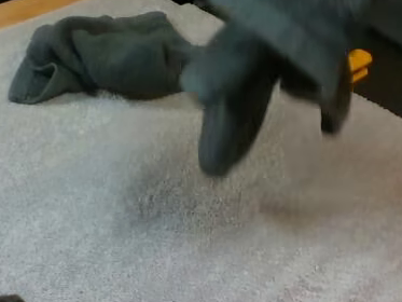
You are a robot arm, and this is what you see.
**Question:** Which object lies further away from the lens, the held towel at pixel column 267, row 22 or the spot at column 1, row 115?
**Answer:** spot at column 1, row 115

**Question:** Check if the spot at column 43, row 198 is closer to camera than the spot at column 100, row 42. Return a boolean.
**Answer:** True

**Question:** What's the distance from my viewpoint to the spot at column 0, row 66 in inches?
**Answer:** 27

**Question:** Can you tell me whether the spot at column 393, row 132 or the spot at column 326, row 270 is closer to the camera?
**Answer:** spot at column 326, row 270

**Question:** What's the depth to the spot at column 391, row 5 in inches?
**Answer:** 52

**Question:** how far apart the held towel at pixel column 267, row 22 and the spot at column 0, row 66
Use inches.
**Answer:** 15

